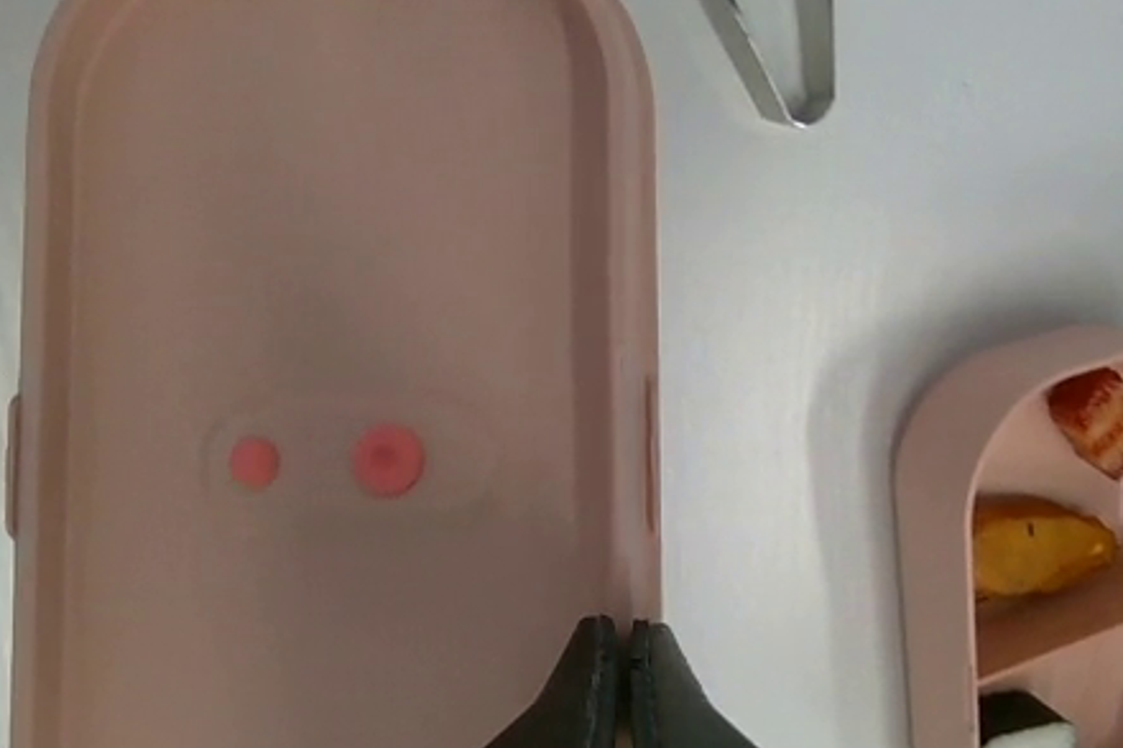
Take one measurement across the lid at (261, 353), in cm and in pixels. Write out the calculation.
Actual size ≈ 9.9 cm
Edges: (21, 353), (657, 353)
Size in pixels = 657 − 21 = 636 px
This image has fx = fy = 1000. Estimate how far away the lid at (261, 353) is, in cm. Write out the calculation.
Depth = focal length × actual size ÷ size in pixels = 1000 × 9.9 ÷ 636 = 15.6 cm
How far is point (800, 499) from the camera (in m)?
0.304
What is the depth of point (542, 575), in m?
0.157
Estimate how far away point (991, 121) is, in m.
0.283
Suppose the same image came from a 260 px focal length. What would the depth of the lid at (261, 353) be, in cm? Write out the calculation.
Depth = focal length × actual size ÷ size in pixels = 260 × 9.9 ÷ 636 = 4.0 cm
